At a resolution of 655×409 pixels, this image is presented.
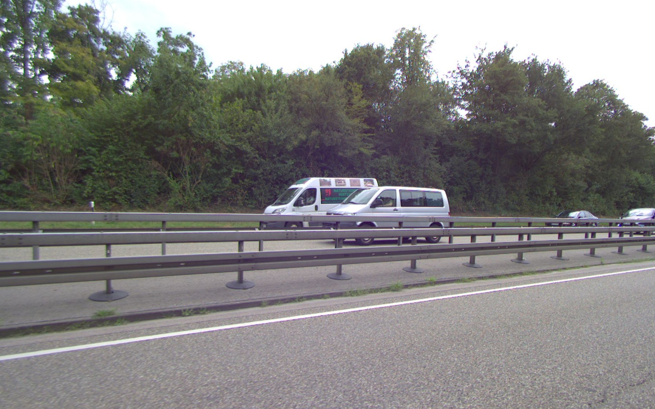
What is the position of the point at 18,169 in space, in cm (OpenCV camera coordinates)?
(-1556, -167, 1950)

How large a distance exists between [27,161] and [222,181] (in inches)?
376

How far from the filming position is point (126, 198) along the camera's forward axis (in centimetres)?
2111

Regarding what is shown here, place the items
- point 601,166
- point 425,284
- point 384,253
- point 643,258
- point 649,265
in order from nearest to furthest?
point 425,284 < point 384,253 < point 649,265 < point 643,258 < point 601,166

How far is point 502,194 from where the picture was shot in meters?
38.5

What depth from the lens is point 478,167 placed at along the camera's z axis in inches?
1378

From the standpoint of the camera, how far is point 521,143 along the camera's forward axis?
128ft

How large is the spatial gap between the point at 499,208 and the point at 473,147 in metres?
6.52

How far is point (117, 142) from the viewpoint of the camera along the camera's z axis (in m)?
20.3

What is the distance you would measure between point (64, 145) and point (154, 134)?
512 centimetres

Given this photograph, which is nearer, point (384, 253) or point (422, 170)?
point (384, 253)

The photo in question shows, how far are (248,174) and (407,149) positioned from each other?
45.3 feet

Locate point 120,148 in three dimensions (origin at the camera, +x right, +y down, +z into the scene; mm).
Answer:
(-11007, -2851, 20467)

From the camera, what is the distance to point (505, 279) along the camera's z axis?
314 inches

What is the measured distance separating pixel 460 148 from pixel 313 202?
25004mm

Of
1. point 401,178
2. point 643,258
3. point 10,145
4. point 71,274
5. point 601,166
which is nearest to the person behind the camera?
point 71,274

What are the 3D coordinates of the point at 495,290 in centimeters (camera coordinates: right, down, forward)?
(313, 154, 685)

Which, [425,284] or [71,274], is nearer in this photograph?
[71,274]

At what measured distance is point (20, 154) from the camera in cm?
2046

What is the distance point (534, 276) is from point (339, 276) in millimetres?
4574

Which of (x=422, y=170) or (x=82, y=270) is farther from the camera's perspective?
(x=422, y=170)

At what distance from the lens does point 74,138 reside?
63.6ft

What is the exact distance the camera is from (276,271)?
7.50 meters
